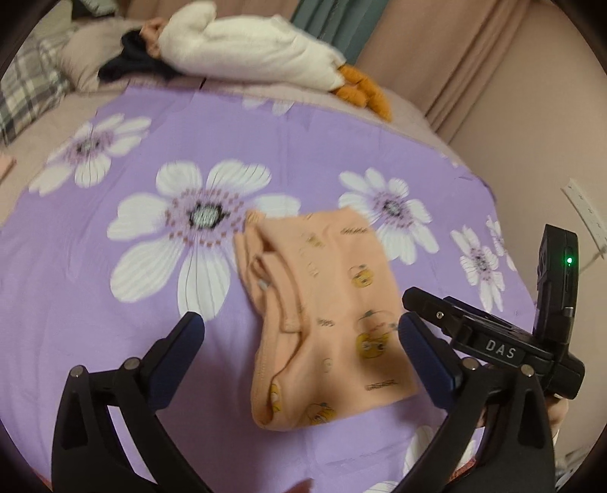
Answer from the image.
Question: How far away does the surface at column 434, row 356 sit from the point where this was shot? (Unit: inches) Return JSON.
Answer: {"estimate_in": 2.9}

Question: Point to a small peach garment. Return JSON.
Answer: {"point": [326, 315]}

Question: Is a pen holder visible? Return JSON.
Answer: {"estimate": false}

